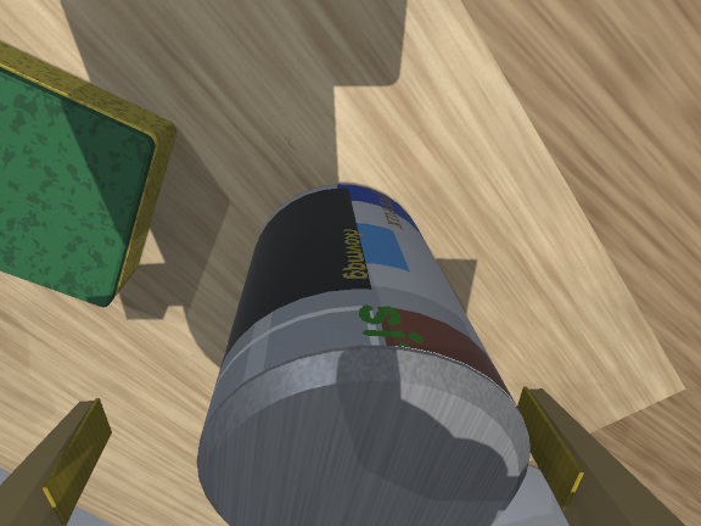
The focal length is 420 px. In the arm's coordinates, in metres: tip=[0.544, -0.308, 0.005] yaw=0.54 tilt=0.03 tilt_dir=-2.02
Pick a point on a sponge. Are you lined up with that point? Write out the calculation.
Sponge: pixel (34, 166)
Where the gripper would land: (313, 258)
Gap right in the picture: about -0.087 m
Gap up in the picture: about 0.047 m
Picture right, in the arm's axes = (cos(yaw), sin(yaw)) = (cos(0.54), sin(0.54)) = (0.858, 0.514)
Picture up, in the arm's axes = (-sin(yaw), cos(yaw)) = (-0.514, 0.858)
Move = gap right * picture right + gap up * picture up = -0.087 * (0.858, 0.514) + 0.047 * (-0.514, 0.858) = (-0.099, -0.004) m
Target = tip + move = (0.544, -0.308) + (-0.099, -0.004) = (0.445, -0.312) m
Distance to move = sqrt((-0.099)^2 + (-0.004)^2) = 0.099 m
Lined up (within 0.02 m)? 0.099 >= 0.02, so no
